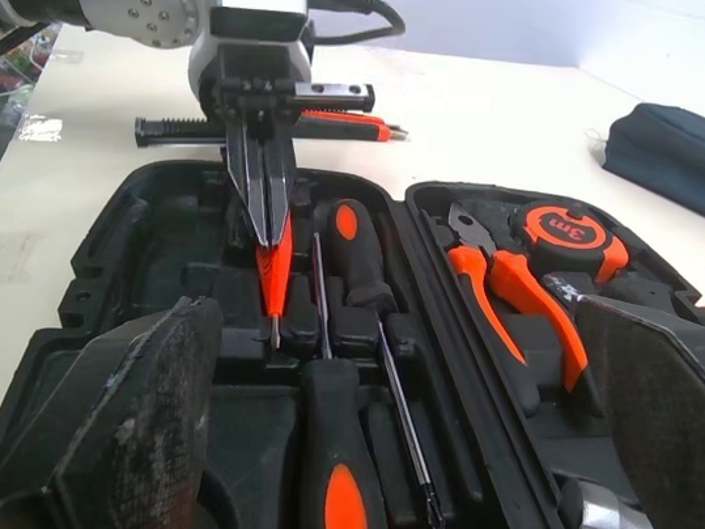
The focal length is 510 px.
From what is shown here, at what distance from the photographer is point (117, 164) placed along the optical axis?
31.4cm

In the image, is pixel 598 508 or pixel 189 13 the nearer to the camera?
pixel 598 508

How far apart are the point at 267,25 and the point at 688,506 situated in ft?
0.703

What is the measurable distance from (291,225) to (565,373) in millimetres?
148

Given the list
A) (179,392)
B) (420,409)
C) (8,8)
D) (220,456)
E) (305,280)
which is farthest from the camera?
(8,8)

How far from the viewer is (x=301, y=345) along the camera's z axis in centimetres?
19.5

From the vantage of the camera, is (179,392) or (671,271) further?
(671,271)

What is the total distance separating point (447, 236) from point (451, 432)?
0.127 m

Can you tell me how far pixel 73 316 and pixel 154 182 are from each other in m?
0.107

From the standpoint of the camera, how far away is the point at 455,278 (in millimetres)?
228

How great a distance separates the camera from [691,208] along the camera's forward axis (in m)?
0.429

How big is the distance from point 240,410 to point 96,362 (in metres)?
0.105

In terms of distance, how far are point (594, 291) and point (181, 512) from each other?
23.2cm

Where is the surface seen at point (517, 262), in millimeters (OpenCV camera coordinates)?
(84, -1, 257)

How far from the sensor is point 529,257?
0.274 m

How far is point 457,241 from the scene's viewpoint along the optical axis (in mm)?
273

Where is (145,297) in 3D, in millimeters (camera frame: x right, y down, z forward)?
(-89, 14, 220)

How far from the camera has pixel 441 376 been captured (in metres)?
0.189

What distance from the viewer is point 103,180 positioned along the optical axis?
29.7 cm

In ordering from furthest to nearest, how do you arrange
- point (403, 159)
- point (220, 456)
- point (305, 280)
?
point (403, 159) → point (305, 280) → point (220, 456)

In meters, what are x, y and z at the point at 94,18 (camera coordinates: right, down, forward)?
(-0.148, -0.141, 0.292)

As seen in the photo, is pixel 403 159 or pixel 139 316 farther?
pixel 403 159

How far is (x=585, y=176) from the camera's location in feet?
1.475
